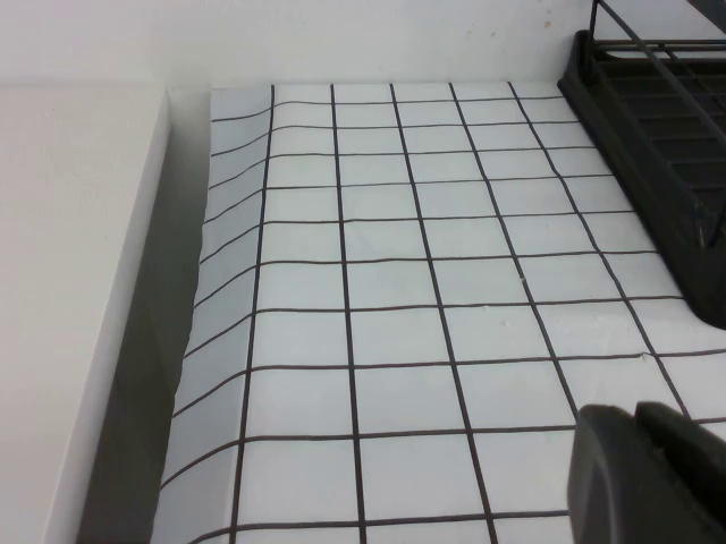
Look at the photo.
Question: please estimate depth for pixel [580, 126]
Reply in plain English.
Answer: 53.9 centimetres or so.

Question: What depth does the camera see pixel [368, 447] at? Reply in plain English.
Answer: Somewhere near 30.9 centimetres.

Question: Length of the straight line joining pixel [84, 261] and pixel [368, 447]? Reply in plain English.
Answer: Straight line: 19.5 centimetres.

